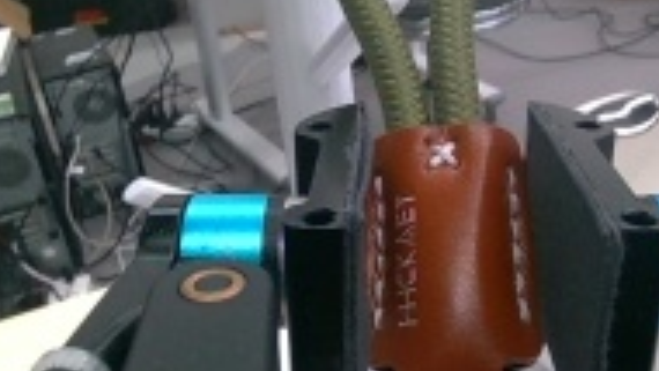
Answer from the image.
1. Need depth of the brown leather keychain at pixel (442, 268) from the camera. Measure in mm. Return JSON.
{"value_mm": 85}
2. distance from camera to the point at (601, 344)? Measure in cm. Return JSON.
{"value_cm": 7.5}
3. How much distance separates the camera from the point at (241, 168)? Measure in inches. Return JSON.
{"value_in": 69.7}
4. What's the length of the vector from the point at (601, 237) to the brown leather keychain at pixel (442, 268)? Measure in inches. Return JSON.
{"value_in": 0.8}
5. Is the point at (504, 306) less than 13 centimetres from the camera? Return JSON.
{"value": true}
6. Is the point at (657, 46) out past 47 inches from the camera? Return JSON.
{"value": true}
